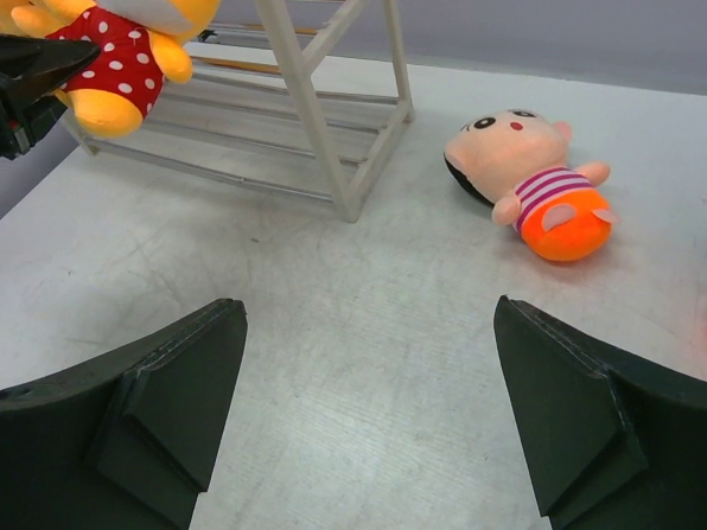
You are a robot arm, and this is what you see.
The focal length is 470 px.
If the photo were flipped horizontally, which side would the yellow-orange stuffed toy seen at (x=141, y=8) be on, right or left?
Right

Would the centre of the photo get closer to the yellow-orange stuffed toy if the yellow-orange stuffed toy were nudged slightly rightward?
Yes

